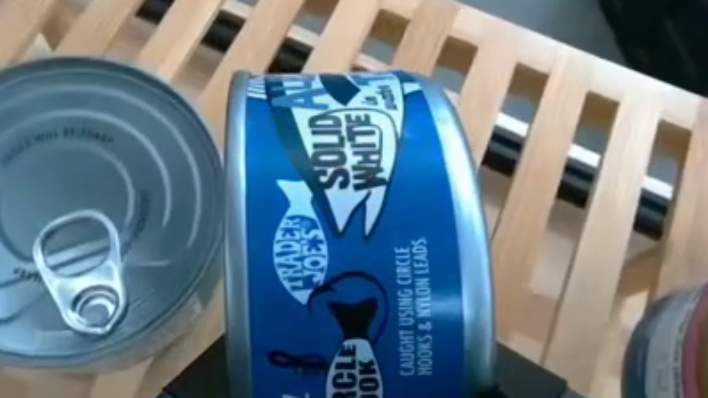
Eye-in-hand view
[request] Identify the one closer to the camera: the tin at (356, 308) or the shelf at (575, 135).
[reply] The tin, by the look of it.
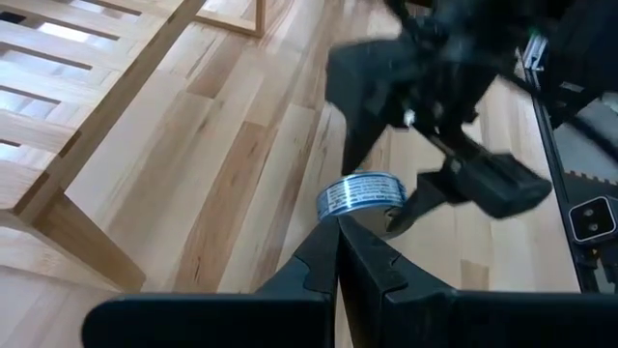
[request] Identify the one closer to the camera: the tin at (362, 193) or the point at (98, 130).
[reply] The point at (98, 130), by the look of it.
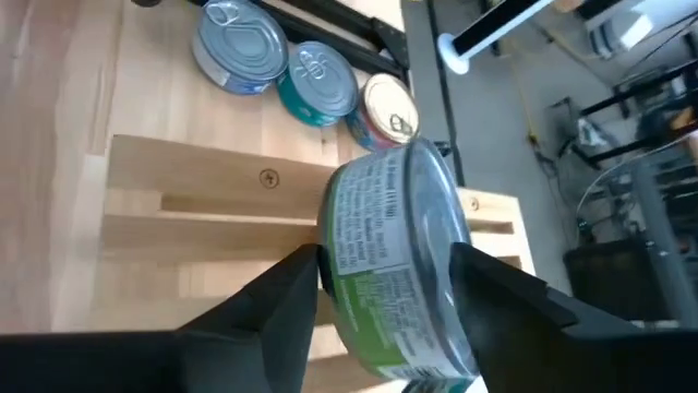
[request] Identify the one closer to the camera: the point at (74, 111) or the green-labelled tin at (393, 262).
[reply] The green-labelled tin at (393, 262), by the look of it.
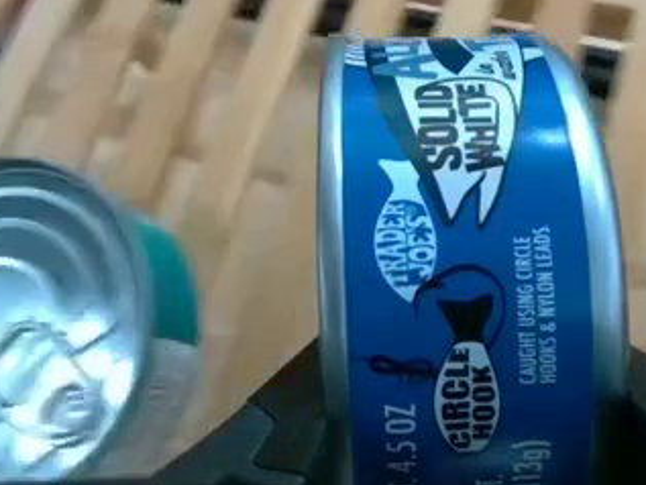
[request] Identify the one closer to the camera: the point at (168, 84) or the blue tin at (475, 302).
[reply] The blue tin at (475, 302), by the look of it.
